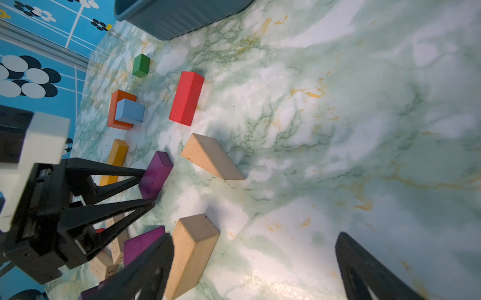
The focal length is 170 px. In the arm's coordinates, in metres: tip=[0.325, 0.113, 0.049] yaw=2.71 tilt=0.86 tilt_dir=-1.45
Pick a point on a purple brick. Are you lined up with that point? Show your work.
Purple brick: pixel (161, 166)
Spot straight below the gripper: (279, 228)
Gap right in the image ≈ -0.150 m
Gap up in the image ≈ 0.053 m
Image right, in the arm's axes = (cos(yaw), sin(yaw)) = (cos(2.71), sin(2.71)) = (-0.908, 0.418)
Image up, in the arm's axes = (-sin(yaw), cos(yaw)) = (-0.418, -0.908)
Move = gap right × image right + gap up × image up = -0.150 × (-0.908, 0.418) + 0.053 × (-0.418, -0.908) = (0.114, -0.111) m
Goal = tip + move = (0.325, 0.113) + (0.114, -0.111) = (0.439, 0.002) m
Length of the move = √(0.114² + (-0.111)²) = 0.159 m
Lined up (within 0.02 m)? 0.159 ≥ 0.02, so no
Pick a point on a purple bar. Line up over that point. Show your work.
Purple bar: pixel (139, 243)
Spot straight below the gripper: (279, 228)
Gap right in the image ≈ -0.179 m
Gap up in the image ≈ -0.033 m
Image right, in the arm's axes = (cos(yaw), sin(yaw)) = (cos(2.71), sin(2.71)) = (-0.908, 0.418)
Image up, in the arm's axes = (-sin(yaw), cos(yaw)) = (-0.418, -0.908)
Move = gap right × image right + gap up × image up = -0.179 × (-0.908, 0.418) + (-0.033) × (-0.418, -0.908) = (0.176, -0.045) m
Goal = tip + move = (0.325, 0.113) + (0.176, -0.045) = (0.501, 0.068) m
Length of the move = √(0.176² + (-0.045)²) = 0.182 m
Lined up to begin with (within 0.02 m)? 0.182 ≥ 0.02, so no
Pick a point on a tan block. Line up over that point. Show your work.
Tan block: pixel (196, 233)
Spot straight below the gripper: (279, 228)
Gap right in the image ≈ -0.067 m
Gap up in the image ≈ -0.008 m
Image right, in the arm's axes = (cos(yaw), sin(yaw)) = (cos(2.71), sin(2.71)) = (-0.908, 0.418)
Image up, in the arm's axes = (-sin(yaw), cos(yaw)) = (-0.418, -0.908)
Move = gap right × image right + gap up × image up = -0.067 × (-0.908, 0.418) + (-0.008) × (-0.418, -0.908) = (0.064, -0.021) m
Goal = tip + move = (0.325, 0.113) + (0.064, -0.021) = (0.389, 0.092) m
Length of the move = √(0.064² + (-0.021)²) = 0.067 m
Lined up to begin with (within 0.02 m)? 0.067 ≥ 0.02, so no
